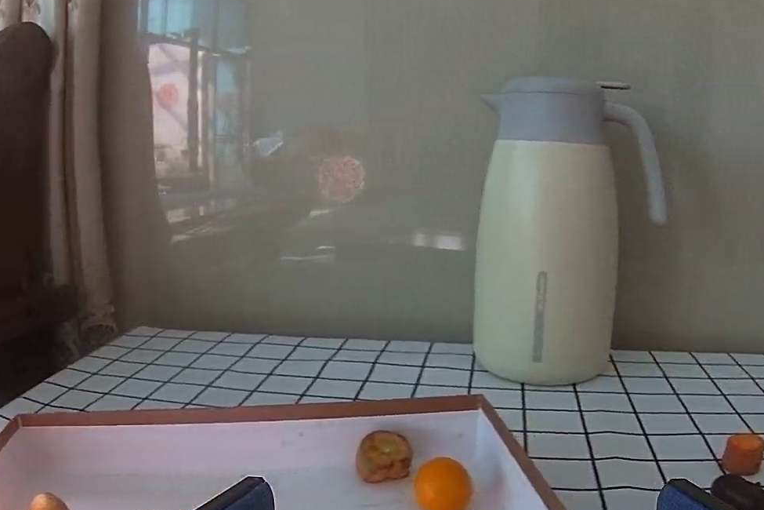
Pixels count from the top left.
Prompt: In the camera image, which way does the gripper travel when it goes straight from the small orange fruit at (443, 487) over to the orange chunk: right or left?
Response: right

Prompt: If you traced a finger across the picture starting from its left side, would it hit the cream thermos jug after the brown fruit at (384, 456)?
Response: yes

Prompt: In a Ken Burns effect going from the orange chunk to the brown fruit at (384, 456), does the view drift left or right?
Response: left

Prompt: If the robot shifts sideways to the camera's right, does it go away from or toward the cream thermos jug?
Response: toward

